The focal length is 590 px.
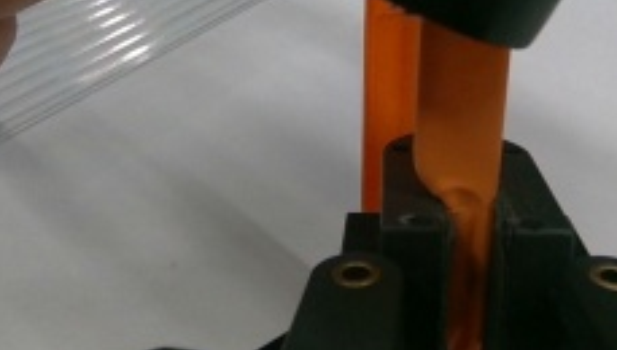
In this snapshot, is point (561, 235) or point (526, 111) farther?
point (526, 111)

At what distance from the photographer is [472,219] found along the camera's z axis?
0.259 feet

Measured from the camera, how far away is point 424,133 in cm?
7.9

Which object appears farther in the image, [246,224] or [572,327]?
[246,224]

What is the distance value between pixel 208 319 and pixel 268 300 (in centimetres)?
1.8

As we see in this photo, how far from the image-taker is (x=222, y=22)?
29.1 cm

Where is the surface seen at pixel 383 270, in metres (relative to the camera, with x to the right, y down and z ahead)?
(0.009, 0.011, 0.070)

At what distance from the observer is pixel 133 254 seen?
0.203 meters

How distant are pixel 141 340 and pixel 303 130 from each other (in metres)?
0.097

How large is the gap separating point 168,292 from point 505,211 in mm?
139

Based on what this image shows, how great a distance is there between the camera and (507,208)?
7.6cm

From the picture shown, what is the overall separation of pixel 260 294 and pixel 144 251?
0.043 meters

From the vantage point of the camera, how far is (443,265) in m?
0.074

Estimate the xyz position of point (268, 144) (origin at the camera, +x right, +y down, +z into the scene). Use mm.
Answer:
(-15, -12, 232)

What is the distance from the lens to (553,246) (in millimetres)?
70

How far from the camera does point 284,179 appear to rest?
0.219 meters

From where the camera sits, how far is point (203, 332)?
18.1 cm

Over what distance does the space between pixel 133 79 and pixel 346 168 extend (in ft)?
0.357

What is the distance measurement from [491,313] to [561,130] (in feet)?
0.550

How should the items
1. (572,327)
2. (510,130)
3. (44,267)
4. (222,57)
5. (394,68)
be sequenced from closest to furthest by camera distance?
1. (572,327)
2. (394,68)
3. (44,267)
4. (510,130)
5. (222,57)

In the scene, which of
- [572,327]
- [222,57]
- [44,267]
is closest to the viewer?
[572,327]

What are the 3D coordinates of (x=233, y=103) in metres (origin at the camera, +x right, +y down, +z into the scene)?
(-0.031, -0.030, 0.250)
